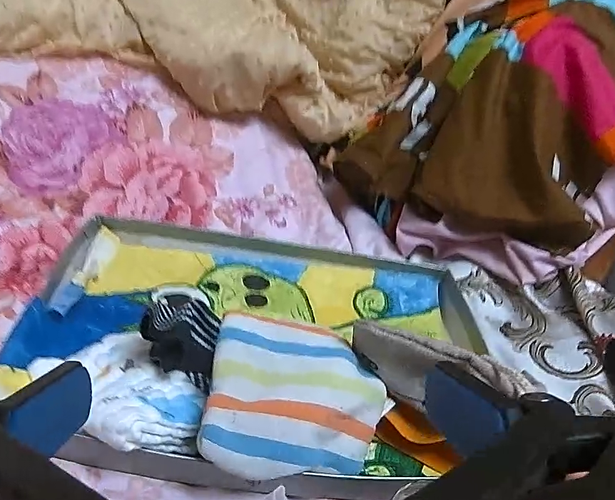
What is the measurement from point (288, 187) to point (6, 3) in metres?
0.402

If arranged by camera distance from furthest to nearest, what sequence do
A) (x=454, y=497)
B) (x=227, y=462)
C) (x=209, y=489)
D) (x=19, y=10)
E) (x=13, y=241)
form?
(x=19, y=10) → (x=13, y=241) → (x=209, y=489) → (x=227, y=462) → (x=454, y=497)

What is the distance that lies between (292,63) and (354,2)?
17.2 cm

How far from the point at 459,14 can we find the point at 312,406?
55.7cm

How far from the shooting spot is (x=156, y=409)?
291 mm

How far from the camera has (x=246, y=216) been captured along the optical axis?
0.573 metres

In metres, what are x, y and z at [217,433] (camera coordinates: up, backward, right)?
(-0.100, -0.275, -0.048)

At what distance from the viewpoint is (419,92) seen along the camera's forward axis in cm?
59.5

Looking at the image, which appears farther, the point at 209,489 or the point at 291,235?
the point at 291,235

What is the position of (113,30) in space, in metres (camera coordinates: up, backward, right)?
(0.261, -0.568, -0.226)

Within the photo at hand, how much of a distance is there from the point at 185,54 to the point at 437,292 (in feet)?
1.233

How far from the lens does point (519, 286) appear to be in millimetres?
520

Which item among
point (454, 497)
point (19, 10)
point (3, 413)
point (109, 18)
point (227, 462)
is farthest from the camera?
point (109, 18)

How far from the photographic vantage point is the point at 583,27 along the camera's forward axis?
0.519 m

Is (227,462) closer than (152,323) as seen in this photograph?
Yes

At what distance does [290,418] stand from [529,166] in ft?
1.188

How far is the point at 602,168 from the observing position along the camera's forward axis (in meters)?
0.492

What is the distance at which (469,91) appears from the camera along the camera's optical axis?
0.564 meters

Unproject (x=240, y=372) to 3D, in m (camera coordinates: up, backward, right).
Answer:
(-0.072, -0.309, -0.039)

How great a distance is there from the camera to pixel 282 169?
63.2cm

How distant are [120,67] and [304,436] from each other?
0.487 metres

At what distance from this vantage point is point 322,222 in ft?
1.955

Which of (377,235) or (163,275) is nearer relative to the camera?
(163,275)
